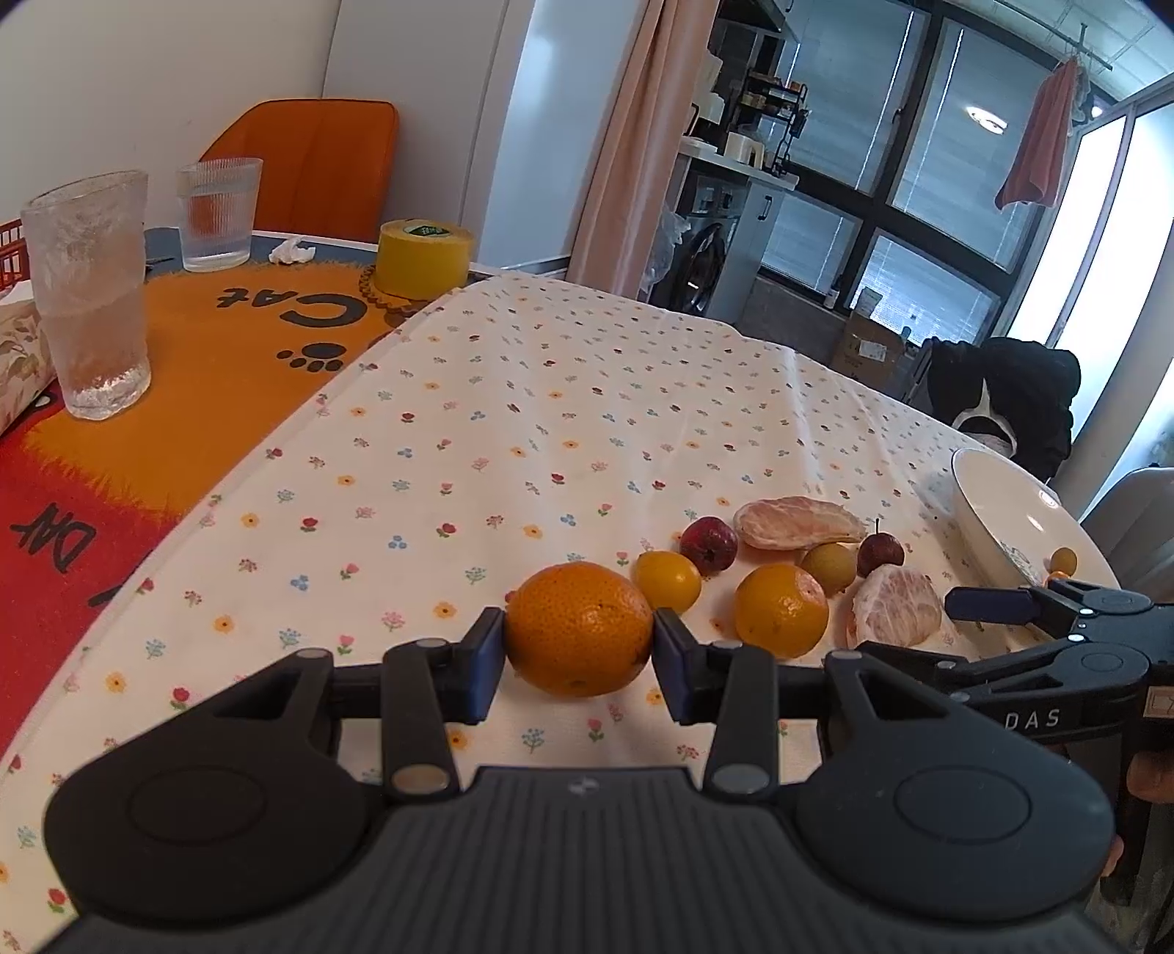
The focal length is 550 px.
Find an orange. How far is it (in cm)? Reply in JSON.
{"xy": [578, 628], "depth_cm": 13.1}
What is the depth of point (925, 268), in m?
2.18
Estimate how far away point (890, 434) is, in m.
0.43
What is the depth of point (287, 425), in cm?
23.6
